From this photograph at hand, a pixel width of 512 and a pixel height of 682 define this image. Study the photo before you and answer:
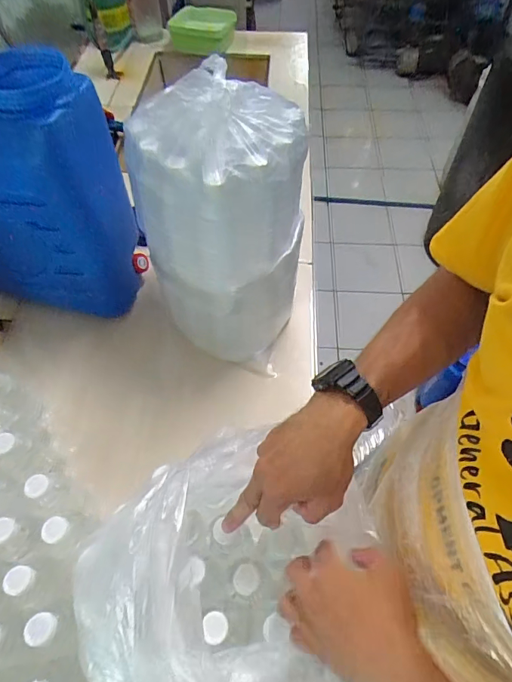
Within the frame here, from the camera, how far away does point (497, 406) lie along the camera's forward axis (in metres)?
0.275

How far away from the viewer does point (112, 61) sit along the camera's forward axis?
1353 mm

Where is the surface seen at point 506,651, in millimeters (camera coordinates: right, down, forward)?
(167, 207, 281)

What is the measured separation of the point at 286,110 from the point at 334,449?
0.459 meters

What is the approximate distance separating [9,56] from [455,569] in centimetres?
74.6

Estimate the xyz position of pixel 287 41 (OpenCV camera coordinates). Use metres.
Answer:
(0.111, -1.062, 1.492)

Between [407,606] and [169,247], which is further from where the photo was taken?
[169,247]

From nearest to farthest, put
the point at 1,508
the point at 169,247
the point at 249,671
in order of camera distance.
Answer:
the point at 249,671 → the point at 1,508 → the point at 169,247

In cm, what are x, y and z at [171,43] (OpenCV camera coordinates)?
(-28.0, -98.3, 139.1)

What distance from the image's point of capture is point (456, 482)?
0.313m

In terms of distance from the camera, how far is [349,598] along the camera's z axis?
0.353 metres

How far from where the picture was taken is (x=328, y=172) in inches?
99.11

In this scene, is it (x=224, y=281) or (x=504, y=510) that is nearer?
(x=504, y=510)

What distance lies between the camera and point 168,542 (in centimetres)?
35.3

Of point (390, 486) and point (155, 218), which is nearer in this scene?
point (390, 486)

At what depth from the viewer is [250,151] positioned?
1.760ft

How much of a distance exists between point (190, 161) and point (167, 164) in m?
0.033

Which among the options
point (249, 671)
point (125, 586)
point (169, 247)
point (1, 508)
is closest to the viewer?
point (125, 586)

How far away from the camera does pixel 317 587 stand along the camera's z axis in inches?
14.75

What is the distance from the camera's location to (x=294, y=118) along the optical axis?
22.85 inches

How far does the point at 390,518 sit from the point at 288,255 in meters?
0.436

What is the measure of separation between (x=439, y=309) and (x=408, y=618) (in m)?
0.266

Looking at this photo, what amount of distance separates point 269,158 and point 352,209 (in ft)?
6.056
